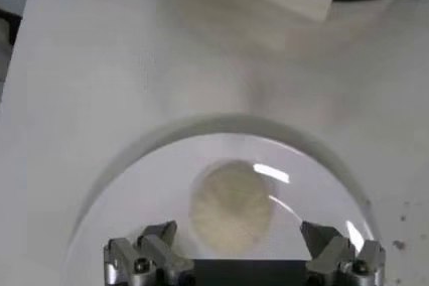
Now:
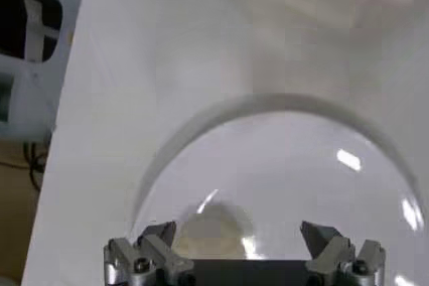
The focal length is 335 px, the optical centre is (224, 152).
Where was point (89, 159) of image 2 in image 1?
[27, 182]
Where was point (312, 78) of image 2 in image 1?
[264, 99]
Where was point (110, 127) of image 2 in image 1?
[51, 148]
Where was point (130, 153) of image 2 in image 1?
[72, 176]
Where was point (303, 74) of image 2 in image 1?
[255, 95]
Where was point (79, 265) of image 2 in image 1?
out of view
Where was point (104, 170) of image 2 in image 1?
[43, 194]
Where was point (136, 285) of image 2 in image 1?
on the gripper
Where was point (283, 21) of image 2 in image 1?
[234, 43]
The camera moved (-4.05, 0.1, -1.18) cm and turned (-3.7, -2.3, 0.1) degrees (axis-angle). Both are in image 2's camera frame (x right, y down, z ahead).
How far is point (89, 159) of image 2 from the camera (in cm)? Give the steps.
Same point in image 1: (27, 182)
Lens distortion: small
Without the rotation = (27, 182) rotated by (3.7, 2.3, -0.1) degrees = (45, 160)
Disparity in x = 45 - 89 = -44 px
Pixels from centre = 45 - 224 = -179 px
Depth = (focal length * move right - pixels from centre * move ahead) / disparity = (335 * (-4.05) - (-179) * (-1.18)) / (-44) = (-1356.75 - 211.22) / (-44) = -1567.97 / (-44) = 35.6 cm
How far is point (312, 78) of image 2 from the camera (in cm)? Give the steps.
Same point in image 1: (264, 99)
Lens distortion: small
Without the rotation = (264, 99) rotated by (3.7, 2.3, -0.1) degrees = (278, 76)
Disparity in x = 278 - 312 = -34 px
Pixels from centre = 278 - 224 = 54 px
Depth = (focal length * move right - pixels from centre * move ahead) / disparity = (335 * (-4.05) - 54 * (-1.18)) / (-34) = (-1356.75 - (-63.72)) / (-34) = -1293.03 / (-34) = 38.0 cm
